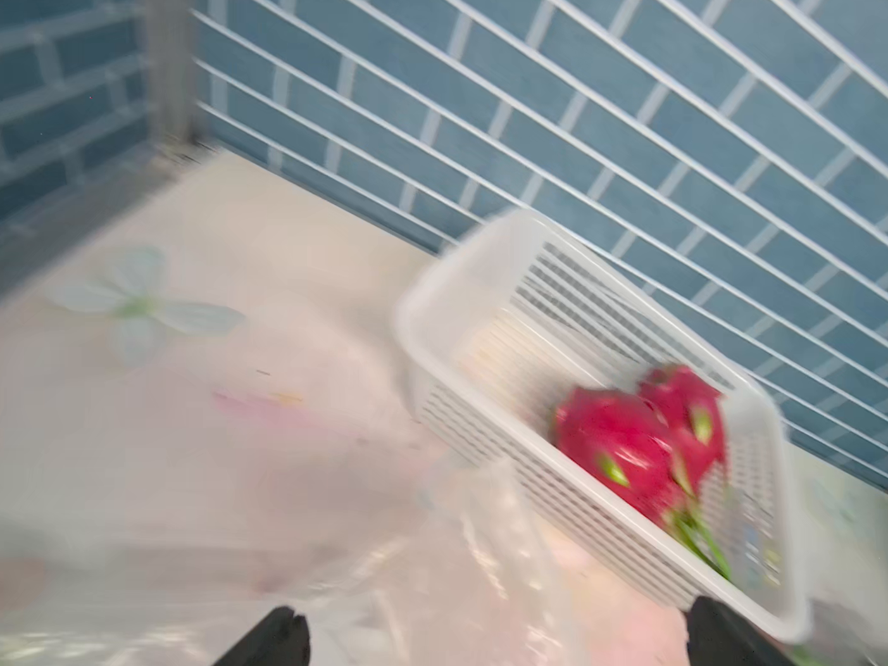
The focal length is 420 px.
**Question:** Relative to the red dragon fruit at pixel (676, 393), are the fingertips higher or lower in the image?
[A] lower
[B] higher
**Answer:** A

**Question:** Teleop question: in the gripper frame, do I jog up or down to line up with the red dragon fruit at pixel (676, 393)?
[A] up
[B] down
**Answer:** B

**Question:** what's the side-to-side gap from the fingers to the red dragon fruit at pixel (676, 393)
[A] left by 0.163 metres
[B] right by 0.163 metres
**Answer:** B

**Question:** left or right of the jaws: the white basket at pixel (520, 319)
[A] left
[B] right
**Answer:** B

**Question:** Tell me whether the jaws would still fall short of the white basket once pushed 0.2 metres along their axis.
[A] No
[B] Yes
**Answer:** B

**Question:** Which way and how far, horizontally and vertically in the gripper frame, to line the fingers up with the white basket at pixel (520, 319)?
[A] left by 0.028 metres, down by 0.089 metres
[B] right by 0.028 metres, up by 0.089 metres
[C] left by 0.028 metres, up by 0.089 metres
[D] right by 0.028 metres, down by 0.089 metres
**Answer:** D

